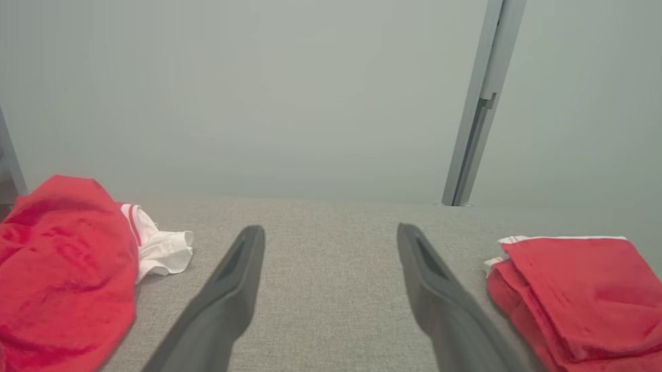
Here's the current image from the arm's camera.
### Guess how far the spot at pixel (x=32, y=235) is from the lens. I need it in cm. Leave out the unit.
27.1

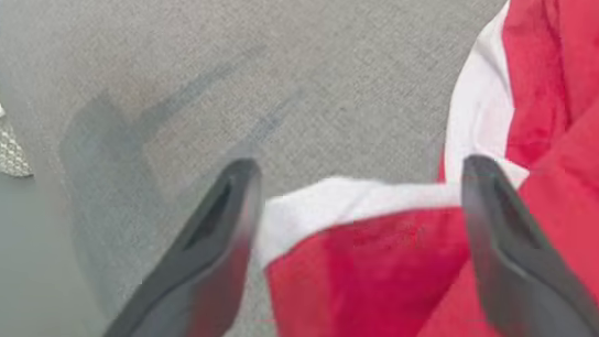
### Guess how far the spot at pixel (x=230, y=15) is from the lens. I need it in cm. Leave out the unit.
32.2

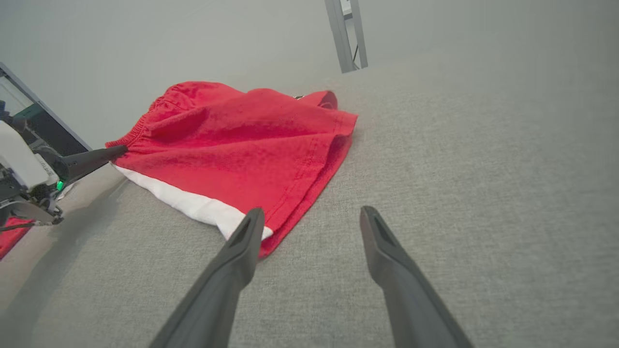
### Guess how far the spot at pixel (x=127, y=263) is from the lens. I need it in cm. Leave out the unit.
19.5

